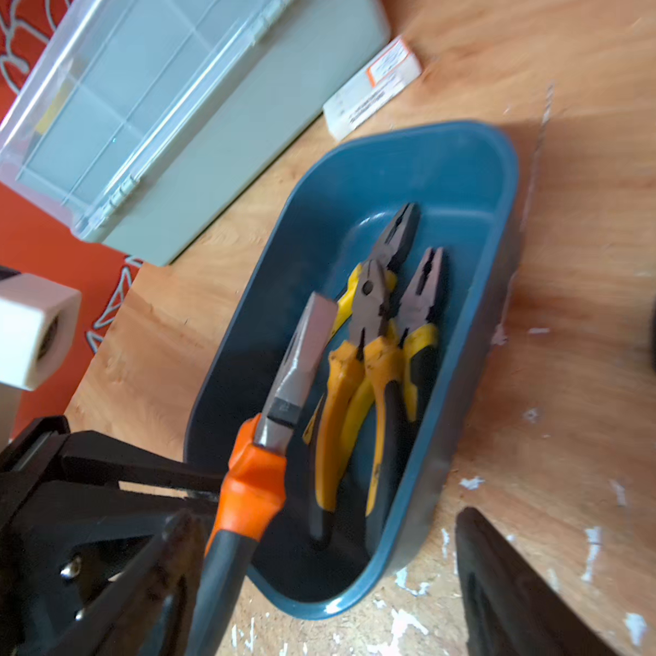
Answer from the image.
Does the end effector have to travel left to line up with the pliers at x=254, y=484? Reply YES or NO.
YES
Tell me how much farther the gripper must advance to line up with the pliers at x=254, y=484.
31 millimetres
